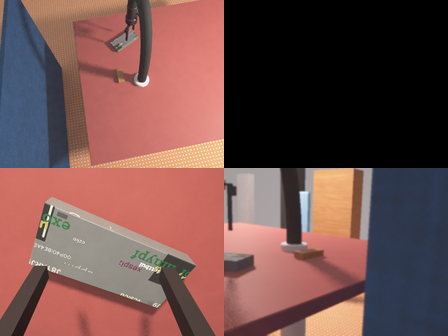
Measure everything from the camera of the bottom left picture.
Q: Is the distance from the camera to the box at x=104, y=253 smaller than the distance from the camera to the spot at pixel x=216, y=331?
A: yes
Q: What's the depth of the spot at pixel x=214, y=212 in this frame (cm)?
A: Around 19.3cm.
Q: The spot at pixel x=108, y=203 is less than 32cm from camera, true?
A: yes
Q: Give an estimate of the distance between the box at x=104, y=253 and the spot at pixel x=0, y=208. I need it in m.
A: Close to 0.128m.
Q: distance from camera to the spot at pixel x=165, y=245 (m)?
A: It's roughly 0.211m from the lens.
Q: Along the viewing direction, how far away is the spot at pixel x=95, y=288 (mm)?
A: 247mm, roughly.
